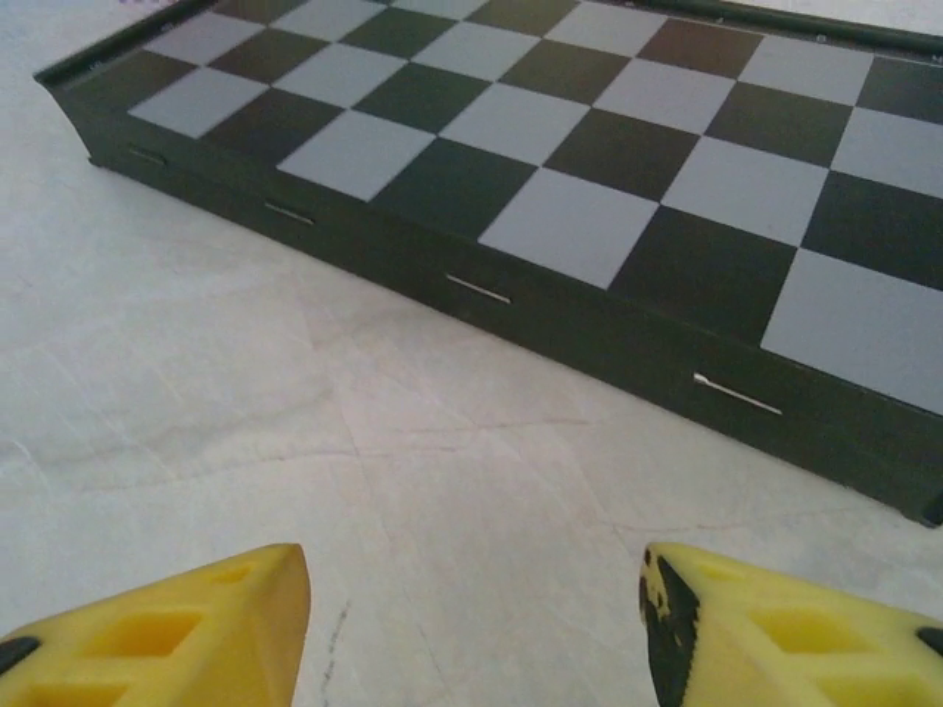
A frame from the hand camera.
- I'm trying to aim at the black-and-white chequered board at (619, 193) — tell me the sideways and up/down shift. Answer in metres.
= right by 0.045 and up by 0.039
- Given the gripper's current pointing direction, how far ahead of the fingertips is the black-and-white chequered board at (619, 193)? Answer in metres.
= 0.112
